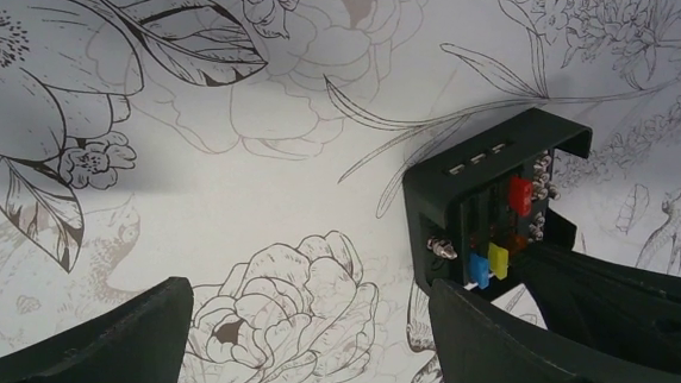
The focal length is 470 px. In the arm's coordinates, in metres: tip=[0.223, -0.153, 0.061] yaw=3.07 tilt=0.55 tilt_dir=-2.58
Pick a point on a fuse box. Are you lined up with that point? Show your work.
Fuse box: at (494, 218)
Spot straight below the gripper: (237, 206)
Error right in the image ≈ 0.123 m
Error up in the image ≈ -0.023 m
Image right, in the arm's axes = (cos(yaw), sin(yaw)) = (cos(3.07), sin(3.07)) = (-0.997, 0.072)
Image up, in the arm's axes = (-sin(yaw), cos(yaw)) = (-0.072, -0.997)
Move = error right × image right + error up × image up = 0.123 × (-0.997, 0.072) + (-0.023) × (-0.072, -0.997) = (-0.121, 0.032) m
New position = tip + move = (0.223, -0.153) + (-0.121, 0.032) = (0.102, -0.121) m
Length of the move = √((-0.121)² + 0.032²) = 0.125 m
Lined up (within 0.02 m)? 0.125 ≥ 0.02, so no
